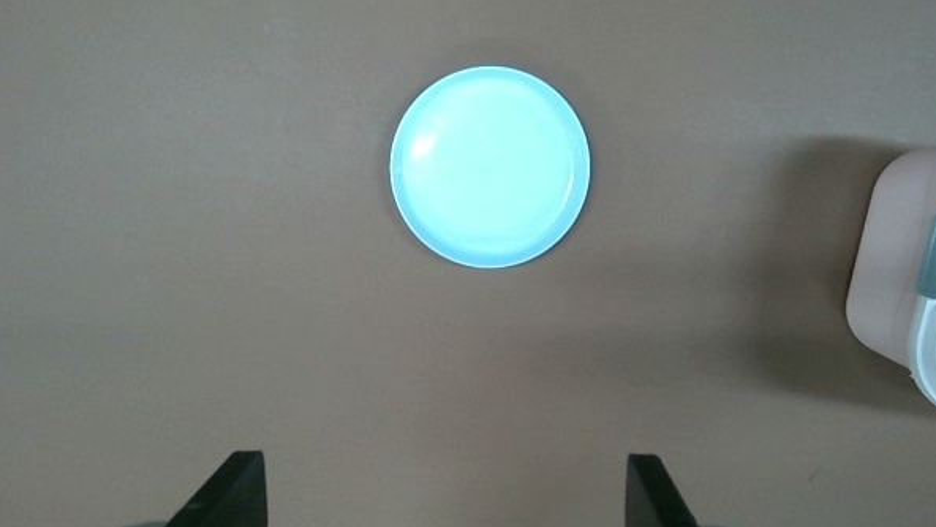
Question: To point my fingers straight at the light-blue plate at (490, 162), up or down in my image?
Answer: Up

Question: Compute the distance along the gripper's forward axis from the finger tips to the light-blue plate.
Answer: 42.8 centimetres

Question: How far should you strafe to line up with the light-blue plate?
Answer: 1.6 centimetres right

